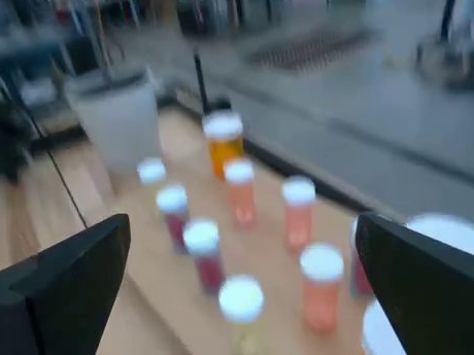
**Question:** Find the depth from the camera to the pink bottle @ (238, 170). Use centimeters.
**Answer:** 31.5 cm.

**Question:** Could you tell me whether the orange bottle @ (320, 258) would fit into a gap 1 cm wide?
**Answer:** Nope.

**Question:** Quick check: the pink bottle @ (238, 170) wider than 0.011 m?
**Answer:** Yep.

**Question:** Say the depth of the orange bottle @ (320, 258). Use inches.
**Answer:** 8.5 in.

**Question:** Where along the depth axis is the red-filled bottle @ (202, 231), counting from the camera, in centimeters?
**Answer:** 25.2 cm.

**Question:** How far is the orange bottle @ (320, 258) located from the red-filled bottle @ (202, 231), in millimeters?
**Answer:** 87 mm.

